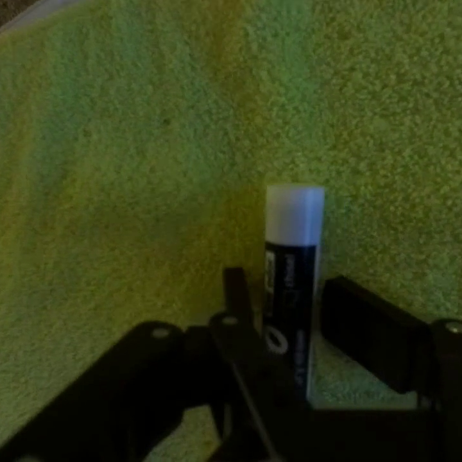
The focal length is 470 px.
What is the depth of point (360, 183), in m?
0.153
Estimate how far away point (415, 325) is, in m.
0.125
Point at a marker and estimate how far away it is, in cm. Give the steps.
Location: (294, 256)
Endpoints: (264, 288), (315, 292)
Span in the image = sqrt((315 - 264)^2 + (292 - 288)^2) = 51 px
Physical span ≈ 1.7 cm
Distance = focal length * physical span / span in the image = 470 * 1.7 / 51 = 15.7 cm
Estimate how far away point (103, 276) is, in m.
0.192
